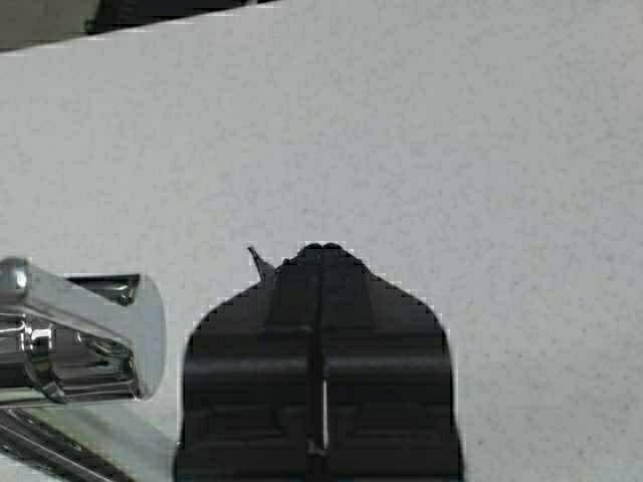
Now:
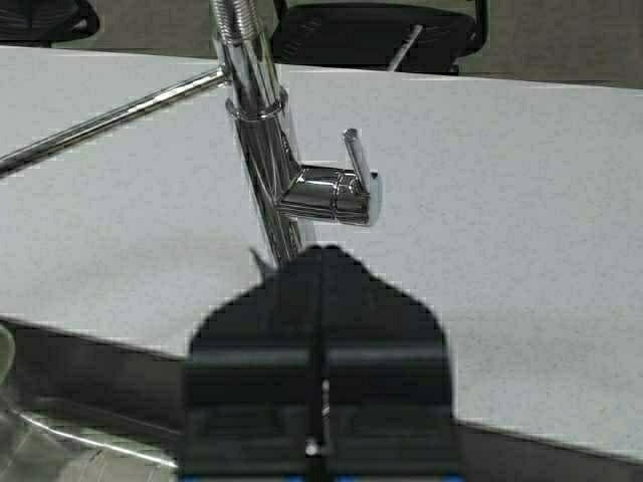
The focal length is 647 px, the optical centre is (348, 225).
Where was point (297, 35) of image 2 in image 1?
out of view
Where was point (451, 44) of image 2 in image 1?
out of view
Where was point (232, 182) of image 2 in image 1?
[22, 244]
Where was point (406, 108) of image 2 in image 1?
[255, 62]
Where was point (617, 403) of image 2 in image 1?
out of view
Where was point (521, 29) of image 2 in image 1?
out of view
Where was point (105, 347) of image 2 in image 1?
out of view
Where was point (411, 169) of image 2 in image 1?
[279, 153]
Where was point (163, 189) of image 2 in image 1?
out of view
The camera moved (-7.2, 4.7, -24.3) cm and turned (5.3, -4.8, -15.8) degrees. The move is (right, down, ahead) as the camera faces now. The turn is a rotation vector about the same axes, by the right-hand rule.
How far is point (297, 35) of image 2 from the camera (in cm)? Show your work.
Same point in image 1: out of view, so can't triangulate
Estimated depth: about 163.2 cm
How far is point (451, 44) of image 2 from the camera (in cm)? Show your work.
Same point in image 1: out of view, so can't triangulate
Estimated depth: about 151.7 cm
